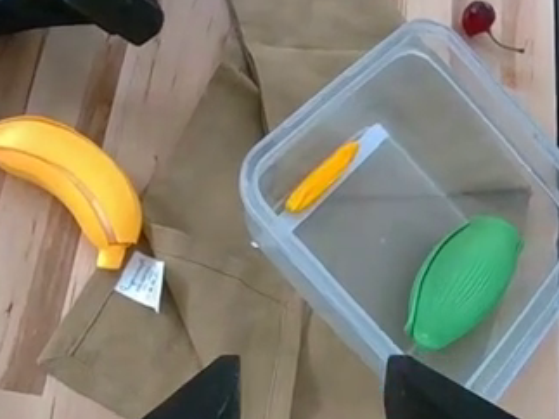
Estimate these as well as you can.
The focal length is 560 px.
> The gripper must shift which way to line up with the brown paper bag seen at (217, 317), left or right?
left
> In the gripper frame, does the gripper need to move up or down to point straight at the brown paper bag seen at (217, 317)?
down
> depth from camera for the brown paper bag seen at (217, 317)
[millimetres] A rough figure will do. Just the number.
295
